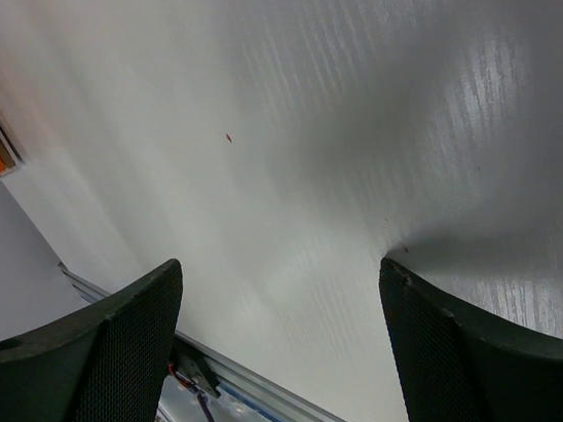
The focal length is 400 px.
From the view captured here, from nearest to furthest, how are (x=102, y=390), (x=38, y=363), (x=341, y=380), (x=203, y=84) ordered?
(x=38, y=363) → (x=102, y=390) → (x=203, y=84) → (x=341, y=380)

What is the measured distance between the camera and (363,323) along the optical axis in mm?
180

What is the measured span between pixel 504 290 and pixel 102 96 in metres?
0.207

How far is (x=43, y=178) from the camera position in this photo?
397mm

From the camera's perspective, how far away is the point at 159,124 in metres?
0.194

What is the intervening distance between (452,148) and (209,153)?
0.356 ft

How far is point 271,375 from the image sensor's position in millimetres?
304

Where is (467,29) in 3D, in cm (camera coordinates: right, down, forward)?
(4.1, -4.0, 8.6)

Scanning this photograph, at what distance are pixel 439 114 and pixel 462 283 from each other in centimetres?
5.8

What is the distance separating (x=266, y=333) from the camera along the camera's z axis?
10.21 inches

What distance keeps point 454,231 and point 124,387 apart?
0.325 ft

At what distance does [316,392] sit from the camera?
0.266m

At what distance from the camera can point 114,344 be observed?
0.292ft

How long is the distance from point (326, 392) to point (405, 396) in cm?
15.0

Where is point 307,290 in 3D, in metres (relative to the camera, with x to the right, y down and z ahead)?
(0.013, 0.038, 0.194)

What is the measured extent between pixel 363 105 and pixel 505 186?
4.4 centimetres

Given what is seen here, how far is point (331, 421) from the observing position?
10.74 inches

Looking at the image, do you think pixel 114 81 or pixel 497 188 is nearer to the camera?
pixel 497 188

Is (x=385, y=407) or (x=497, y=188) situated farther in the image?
(x=385, y=407)

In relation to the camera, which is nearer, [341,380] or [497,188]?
[497,188]

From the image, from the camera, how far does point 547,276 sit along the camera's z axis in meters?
0.108

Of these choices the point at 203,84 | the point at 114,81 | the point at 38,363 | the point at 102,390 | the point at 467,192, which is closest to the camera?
the point at 38,363

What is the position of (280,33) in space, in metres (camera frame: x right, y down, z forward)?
(0.000, -0.053, 0.118)
